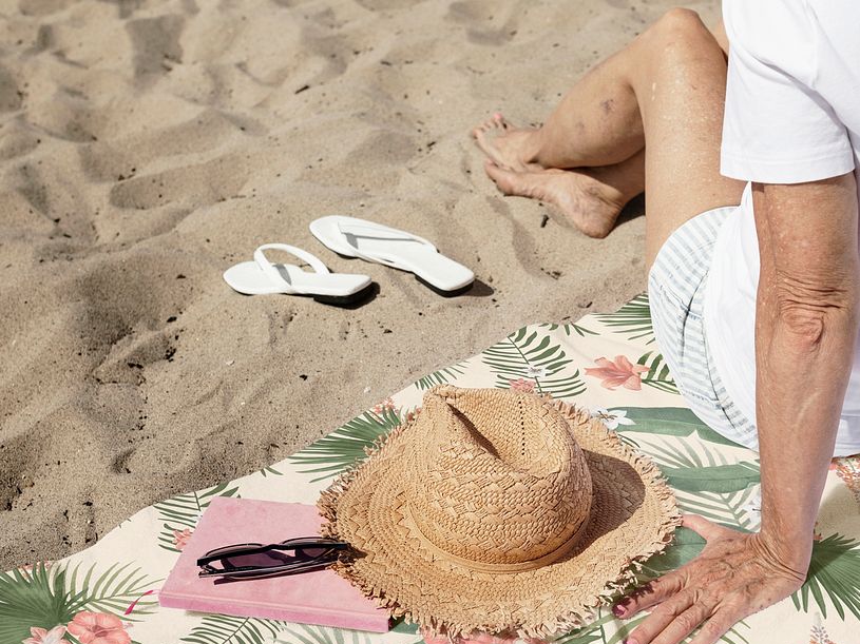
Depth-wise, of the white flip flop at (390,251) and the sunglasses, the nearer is the sunglasses.
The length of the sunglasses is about 0.14 m.
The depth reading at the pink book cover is 1.31 m.
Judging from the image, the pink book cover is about 0.20 m long.
